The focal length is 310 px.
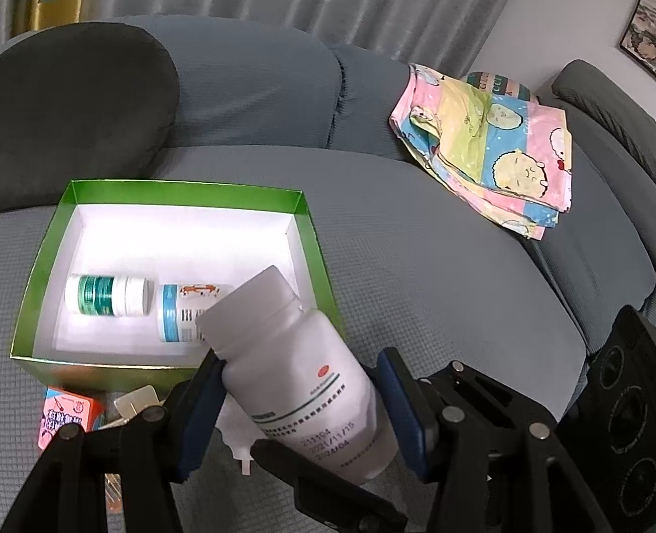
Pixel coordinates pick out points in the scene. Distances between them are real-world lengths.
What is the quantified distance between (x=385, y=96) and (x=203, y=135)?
0.390m

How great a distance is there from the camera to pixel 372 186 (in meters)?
0.565

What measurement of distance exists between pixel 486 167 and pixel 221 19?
2.451 feet

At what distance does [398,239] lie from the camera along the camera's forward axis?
482 mm

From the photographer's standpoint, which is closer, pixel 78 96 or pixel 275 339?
pixel 275 339

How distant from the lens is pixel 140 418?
65mm

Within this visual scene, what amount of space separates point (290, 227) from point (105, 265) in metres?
0.221

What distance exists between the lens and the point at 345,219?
1.521 feet

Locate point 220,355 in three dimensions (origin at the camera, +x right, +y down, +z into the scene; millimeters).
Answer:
(-35, 29, 94)

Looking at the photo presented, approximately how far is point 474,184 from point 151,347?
80.5 cm

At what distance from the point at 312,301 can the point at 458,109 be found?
73.0 cm

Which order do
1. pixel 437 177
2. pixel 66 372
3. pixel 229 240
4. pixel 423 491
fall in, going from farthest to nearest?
pixel 437 177
pixel 229 240
pixel 423 491
pixel 66 372

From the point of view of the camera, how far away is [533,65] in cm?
91.3

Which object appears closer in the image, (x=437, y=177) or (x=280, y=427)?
(x=280, y=427)

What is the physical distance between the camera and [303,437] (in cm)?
9.1

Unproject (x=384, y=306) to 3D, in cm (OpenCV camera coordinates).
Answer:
(6.9, 4.9, 37.5)

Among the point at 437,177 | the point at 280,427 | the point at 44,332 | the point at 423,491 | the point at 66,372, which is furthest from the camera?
the point at 437,177

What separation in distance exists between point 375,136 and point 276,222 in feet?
1.335

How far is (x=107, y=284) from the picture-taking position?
0.219 m

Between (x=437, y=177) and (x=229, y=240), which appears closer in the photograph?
(x=229, y=240)

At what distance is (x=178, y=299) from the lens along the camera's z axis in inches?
9.04

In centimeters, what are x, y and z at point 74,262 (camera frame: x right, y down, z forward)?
(-27.2, -0.7, 25.0)

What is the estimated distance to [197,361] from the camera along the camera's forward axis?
0.248 metres
